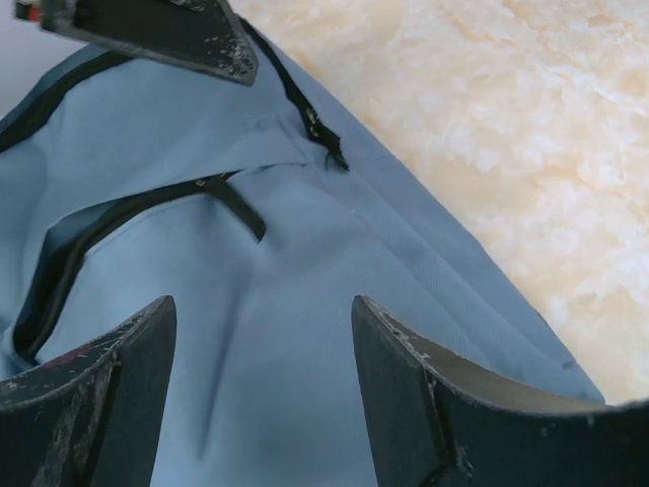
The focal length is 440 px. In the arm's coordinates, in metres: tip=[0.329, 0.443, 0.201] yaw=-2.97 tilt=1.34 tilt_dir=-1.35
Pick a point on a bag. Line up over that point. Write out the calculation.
Bag: at (125, 147)
Going straight down, the gripper lands at: (279, 331)
Gap right in the picture ≈ -0.129 m
Gap up in the picture ≈ 0.164 m
Picture right, in the arm's axes = (cos(yaw), sin(yaw)) = (cos(-2.97), sin(-2.97)) = (-0.985, -0.171)
Picture up, in the arm's axes = (-sin(yaw), cos(yaw)) = (0.171, -0.985)
Move = gap right · picture right + gap up · picture up = -0.129 · (-0.985, -0.171) + 0.164 · (0.171, -0.985) = (0.155, -0.139) m
New position = tip + move = (0.329, 0.443) + (0.155, -0.139) = (0.484, 0.304) m
Distance to move = √(0.155² + (-0.139)²) = 0.208 m
Lined up already (within 0.02 m)? 0.208 ≥ 0.02, so no
